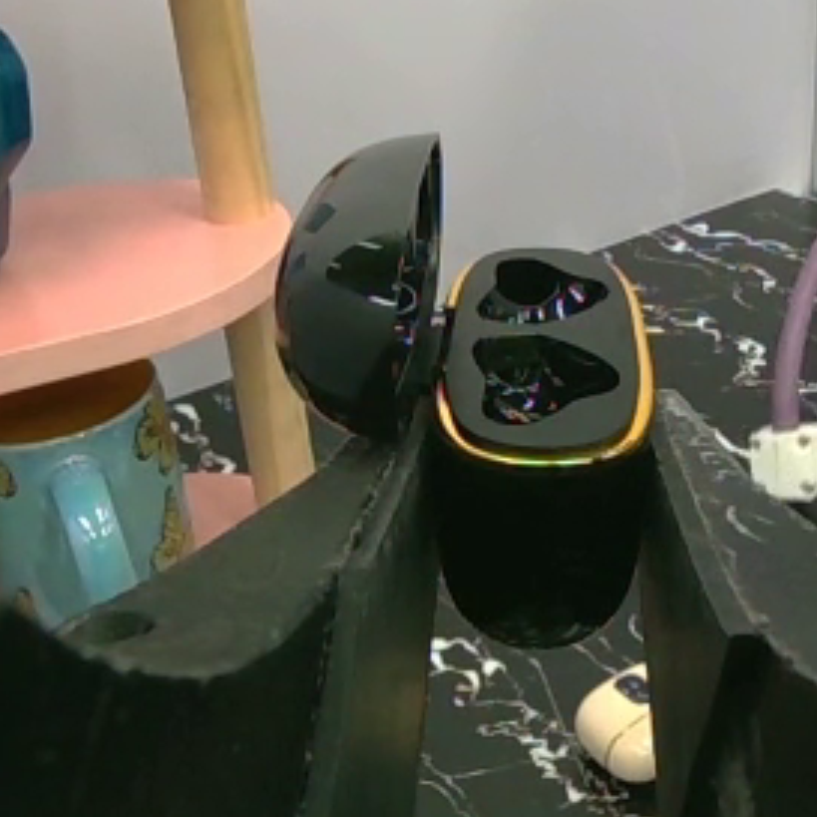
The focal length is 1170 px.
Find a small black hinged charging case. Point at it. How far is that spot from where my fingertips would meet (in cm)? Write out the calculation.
Where the fingertips would meet: at (537, 420), depth: about 14.9 cm
Small black hinged charging case: at (537, 369), depth: about 13.1 cm
Ahead = object depth - fingertip depth = 13.1 - 14.9 = -1.8 cm
Right of the fingertips: about 0.0 cm
Down from the fingertips: about -0.8 cm
Distance = sqrt(ahead^2 + right^2 + down^2) = sqrt((-1.8)^2 + 0.0^2 + (-0.8)^2) = 2.0 cm
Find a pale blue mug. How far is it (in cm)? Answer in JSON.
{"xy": [64, 465], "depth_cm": 43.8}
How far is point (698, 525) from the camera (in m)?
0.10
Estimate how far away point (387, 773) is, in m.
0.09
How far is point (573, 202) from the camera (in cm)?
93.5
